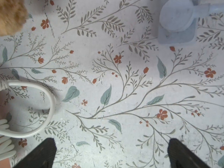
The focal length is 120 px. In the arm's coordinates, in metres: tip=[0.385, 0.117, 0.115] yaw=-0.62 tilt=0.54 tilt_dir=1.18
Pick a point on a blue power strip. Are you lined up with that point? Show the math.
Blue power strip: at (178, 9)
Spot straight below the gripper: (120, 115)
Gap right in the picture ≈ 0.068 m
Gap up in the picture ≈ 0.126 m
Picture right, in the arm's axes = (cos(yaw), sin(yaw)) = (cos(-0.62), sin(-0.62)) = (0.814, -0.581)
Picture up, in the arm's axes = (-sin(yaw), cos(yaw)) = (0.581, 0.814)
Move = gap right × picture right + gap up × picture up = 0.068 × (0.814, -0.581) + 0.126 × (0.581, 0.814) = (0.129, 0.063) m
Goal = tip + move = (0.385, 0.117) + (0.129, 0.063) = (0.514, 0.180) m
Distance to move = √(0.129² + 0.063²) = 0.144 m
Lined up (within 0.02 m)? 0.144 ≥ 0.02, so no
